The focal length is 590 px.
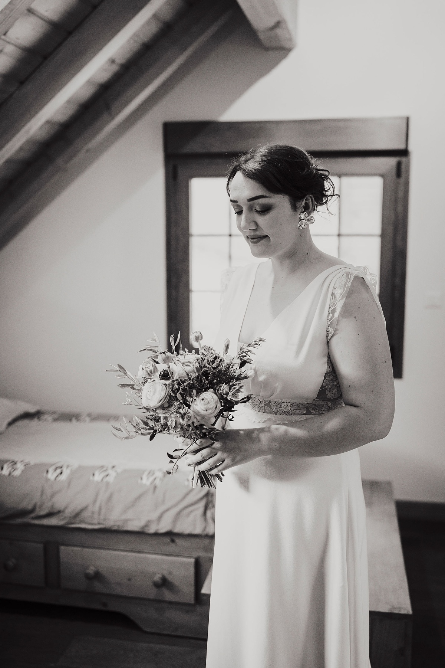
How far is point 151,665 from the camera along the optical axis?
2.23 meters

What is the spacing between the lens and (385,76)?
3.17m

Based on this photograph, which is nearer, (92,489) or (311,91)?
(92,489)

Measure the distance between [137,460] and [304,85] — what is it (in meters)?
2.20

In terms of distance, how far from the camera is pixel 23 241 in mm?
3688

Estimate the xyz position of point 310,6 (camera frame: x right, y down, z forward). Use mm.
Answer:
(475, -1773, 3195)

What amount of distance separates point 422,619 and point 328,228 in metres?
2.04

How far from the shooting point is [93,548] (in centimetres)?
248

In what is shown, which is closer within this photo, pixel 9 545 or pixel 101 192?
pixel 9 545

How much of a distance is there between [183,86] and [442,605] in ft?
9.77

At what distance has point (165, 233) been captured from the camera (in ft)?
11.6

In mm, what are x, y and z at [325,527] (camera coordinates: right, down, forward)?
(244, 460, 1401)

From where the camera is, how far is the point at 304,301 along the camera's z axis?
4.50ft

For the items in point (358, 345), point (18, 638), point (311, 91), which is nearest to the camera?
point (358, 345)

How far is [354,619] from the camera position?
1.43m

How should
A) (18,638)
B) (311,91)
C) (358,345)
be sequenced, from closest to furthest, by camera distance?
(358,345) → (18,638) → (311,91)

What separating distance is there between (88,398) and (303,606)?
2585 millimetres

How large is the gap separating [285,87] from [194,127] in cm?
55

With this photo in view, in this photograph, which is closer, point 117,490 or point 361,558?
point 361,558

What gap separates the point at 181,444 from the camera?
135 centimetres

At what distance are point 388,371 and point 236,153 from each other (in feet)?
7.98

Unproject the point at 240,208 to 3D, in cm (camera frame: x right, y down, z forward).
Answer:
(4, -30, 141)

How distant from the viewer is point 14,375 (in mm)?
3818
